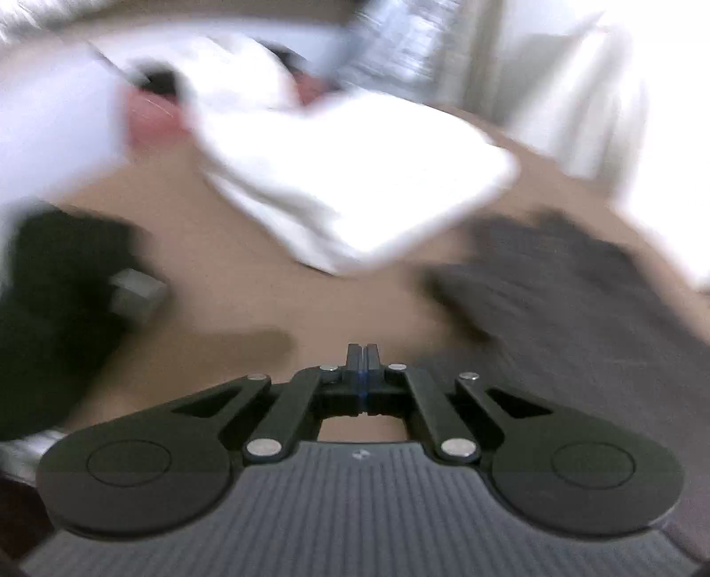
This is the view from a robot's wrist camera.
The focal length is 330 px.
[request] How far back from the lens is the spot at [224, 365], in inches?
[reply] Its depth is about 9.4 inches.
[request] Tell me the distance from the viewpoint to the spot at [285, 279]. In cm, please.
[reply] It's about 31.1 centimetres away.
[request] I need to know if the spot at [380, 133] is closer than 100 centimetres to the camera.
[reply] Yep.
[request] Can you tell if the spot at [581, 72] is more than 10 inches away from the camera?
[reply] Yep.
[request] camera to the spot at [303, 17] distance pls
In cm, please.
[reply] Roughly 78.5 centimetres from the viewpoint.
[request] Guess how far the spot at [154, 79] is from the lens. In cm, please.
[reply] That's 53.7 centimetres.
